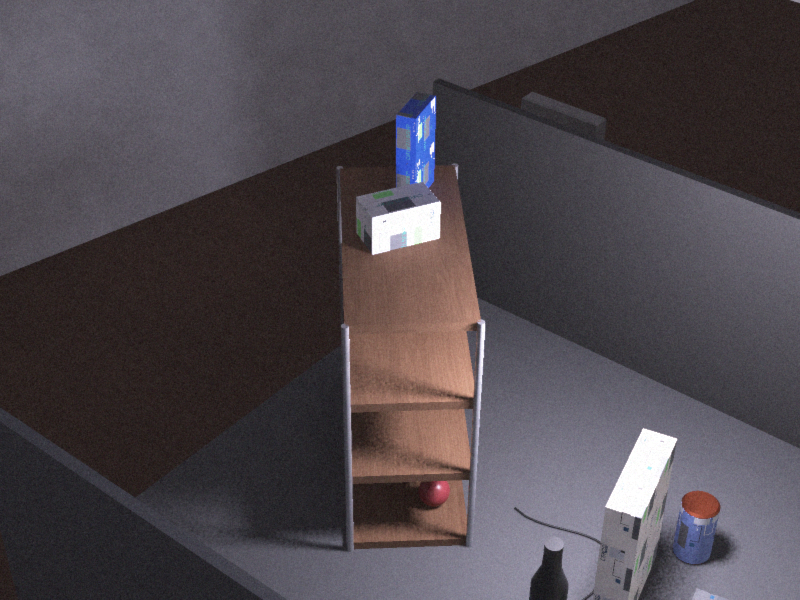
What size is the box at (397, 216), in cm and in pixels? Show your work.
True span ≈ 14.2 cm
Edge pixels: (356, 227), (439, 207)
Span in pixels = √((439 − 356)² + (227 − 207)²) = 85 px
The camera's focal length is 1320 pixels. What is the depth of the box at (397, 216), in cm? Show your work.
Distance = focal length × true span / span in pixels = 1320 × 14.2 / 85 = 220.5 cm
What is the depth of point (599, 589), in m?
2.130
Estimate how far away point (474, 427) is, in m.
2.158
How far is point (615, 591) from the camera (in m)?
2.116
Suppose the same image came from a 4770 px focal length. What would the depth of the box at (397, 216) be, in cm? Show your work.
Distance = focal length × true span / span in pixels = 4770 × 14.2 / 85 = 796.9 cm
